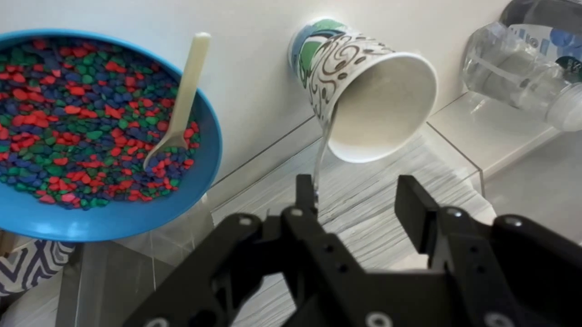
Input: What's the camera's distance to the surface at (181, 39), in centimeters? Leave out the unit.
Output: 26.1
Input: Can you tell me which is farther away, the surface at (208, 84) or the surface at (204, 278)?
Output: surface at (208, 84)
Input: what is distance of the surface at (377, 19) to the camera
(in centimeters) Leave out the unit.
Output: 31.0
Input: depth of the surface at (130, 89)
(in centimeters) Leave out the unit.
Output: 23.7
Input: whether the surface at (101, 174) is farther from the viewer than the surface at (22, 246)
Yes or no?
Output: no
